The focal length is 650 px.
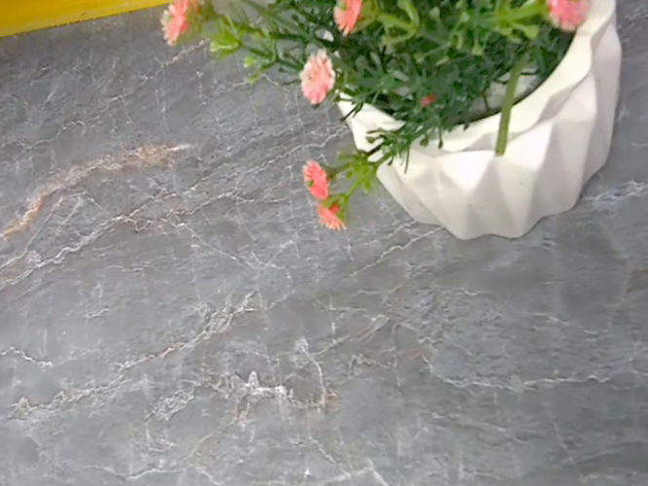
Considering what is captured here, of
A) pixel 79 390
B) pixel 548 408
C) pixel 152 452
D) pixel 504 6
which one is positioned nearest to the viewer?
pixel 504 6

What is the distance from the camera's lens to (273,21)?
0.157 metres

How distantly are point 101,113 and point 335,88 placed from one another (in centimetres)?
23.5

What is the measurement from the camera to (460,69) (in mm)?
159

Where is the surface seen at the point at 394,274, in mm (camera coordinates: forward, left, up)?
(265, -27, -11)

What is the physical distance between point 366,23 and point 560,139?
8.5cm

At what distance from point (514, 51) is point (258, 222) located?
0.500 feet

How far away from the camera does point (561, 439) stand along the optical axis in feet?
0.760

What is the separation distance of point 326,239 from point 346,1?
0.146 m

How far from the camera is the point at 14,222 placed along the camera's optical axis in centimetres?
34.2

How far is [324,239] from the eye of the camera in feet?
0.915

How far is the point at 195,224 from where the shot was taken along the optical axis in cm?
30.2

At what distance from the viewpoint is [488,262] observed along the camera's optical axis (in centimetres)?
25.5

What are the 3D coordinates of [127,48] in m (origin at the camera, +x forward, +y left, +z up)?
(0.346, 0.108, 0.099)

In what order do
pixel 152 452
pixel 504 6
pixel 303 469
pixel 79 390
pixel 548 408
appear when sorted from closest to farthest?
pixel 504 6 < pixel 548 408 < pixel 303 469 < pixel 152 452 < pixel 79 390

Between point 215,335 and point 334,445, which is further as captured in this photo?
point 215,335

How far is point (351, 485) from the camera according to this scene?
0.817ft

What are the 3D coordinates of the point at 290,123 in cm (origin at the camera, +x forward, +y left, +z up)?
(29.9, 1.7, 5.1)

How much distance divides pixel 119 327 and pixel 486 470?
6.72 inches

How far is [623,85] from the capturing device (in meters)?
0.256

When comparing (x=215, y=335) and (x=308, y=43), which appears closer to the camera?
(x=308, y=43)

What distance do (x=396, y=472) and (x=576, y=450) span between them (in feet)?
0.200
